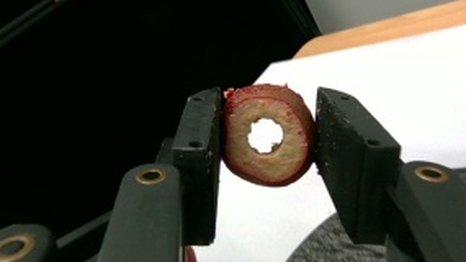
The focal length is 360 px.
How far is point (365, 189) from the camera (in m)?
0.07
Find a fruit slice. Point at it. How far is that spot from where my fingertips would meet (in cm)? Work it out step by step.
Where the fingertips would meet: pixel (266, 117), depth ≈ 11.2 cm
Fruit slice: pixel (273, 167), depth ≈ 8.5 cm
Ahead = object depth - fingertip depth = 8.5 - 11.2 = -2.7 cm
Right of the fingertips ≈ 0.0 cm
Down from the fingertips ≈ 1.0 cm
Total distance = sqrt(ahead^2 + right^2 + down^2) = sqrt((-2.7)^2 + 0.0^2 + 1.0^2) = 2.9 cm
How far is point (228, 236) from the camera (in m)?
0.32
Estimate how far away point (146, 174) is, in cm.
6.9
